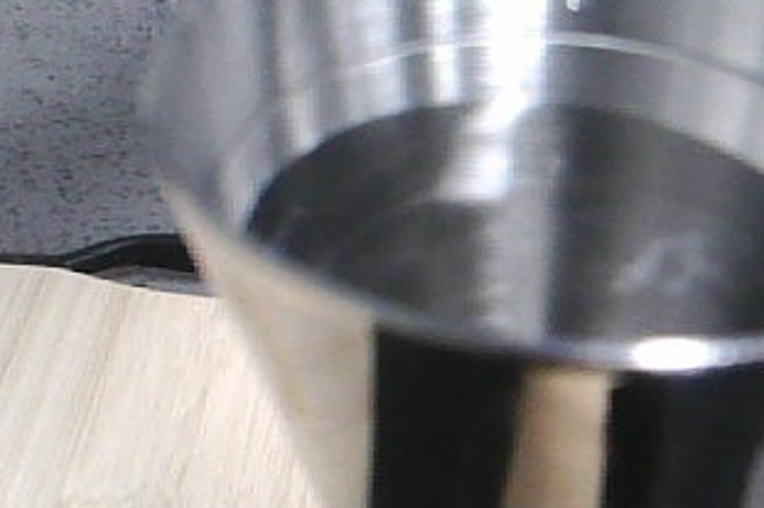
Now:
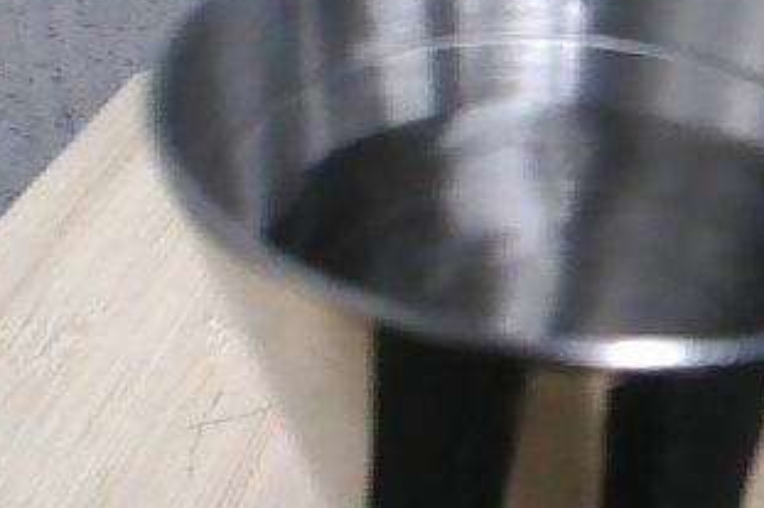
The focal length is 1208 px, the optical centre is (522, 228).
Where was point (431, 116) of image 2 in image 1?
moved
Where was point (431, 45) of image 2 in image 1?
moved
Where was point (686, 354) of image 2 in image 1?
moved
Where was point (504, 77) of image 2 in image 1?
moved
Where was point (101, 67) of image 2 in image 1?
out of view
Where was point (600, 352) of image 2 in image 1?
moved
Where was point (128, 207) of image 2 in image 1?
out of view
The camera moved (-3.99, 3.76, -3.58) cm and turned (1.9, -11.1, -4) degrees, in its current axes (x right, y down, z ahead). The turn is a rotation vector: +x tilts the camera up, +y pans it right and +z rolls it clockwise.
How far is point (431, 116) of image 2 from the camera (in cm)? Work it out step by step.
In image 1: it moved, so can't triangulate
Depth by eye ≈ 10.0 cm
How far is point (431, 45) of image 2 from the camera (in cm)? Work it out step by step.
In image 1: it moved, so can't triangulate
Depth by eye ≈ 9.9 cm
